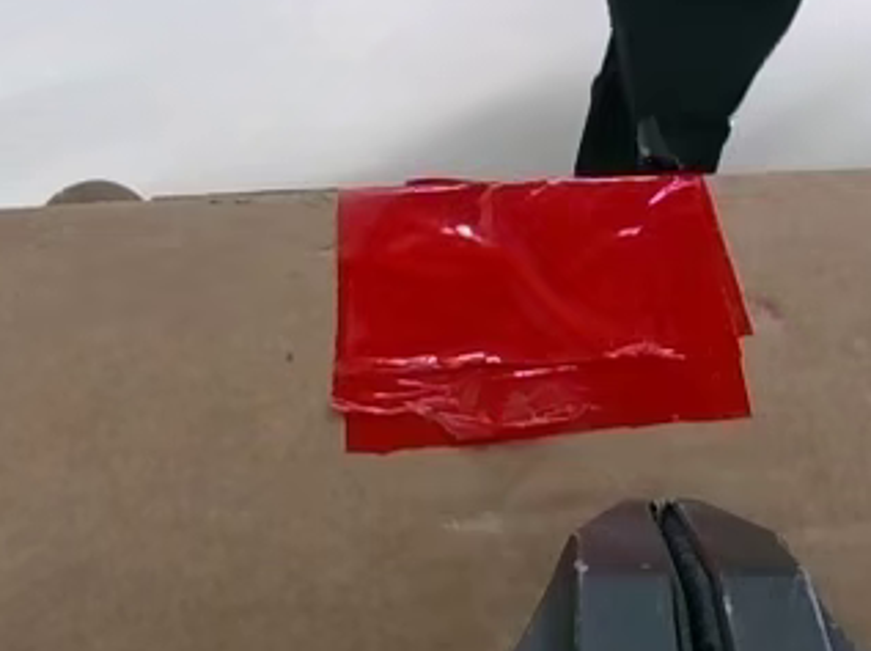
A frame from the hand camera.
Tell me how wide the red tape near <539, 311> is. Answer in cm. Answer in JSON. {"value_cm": 4.7}
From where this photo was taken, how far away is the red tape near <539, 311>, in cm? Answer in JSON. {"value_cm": 12.3}
